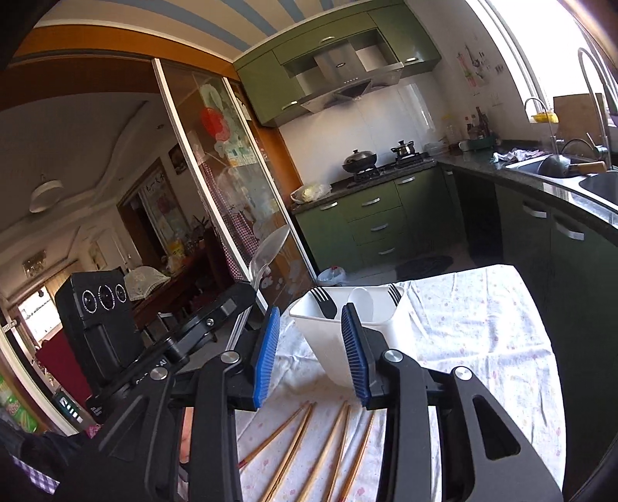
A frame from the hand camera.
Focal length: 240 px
[request] how far the surface at x=131, y=229 from the white bin at x=327, y=343
Use m.
[reply] 4.65 m
[request] From the camera, how far is the white bin at x=327, y=343? Use m.
[reply] 0.28 m
[request] How far is the surface at x=366, y=279 from where the picture was taken? Use m.
[reply] 2.03 m
[request] Please identify which of the surface at x=148, y=83 and the surface at x=407, y=228 is nearest the camera.
[reply] The surface at x=148, y=83
[request] What's the depth of the surface at x=285, y=132 in this frame? Use m.
[reply] 2.23 m
[request] How much distance separates the camera from the surface at x=426, y=333? Use m.
[reply] 0.35 m
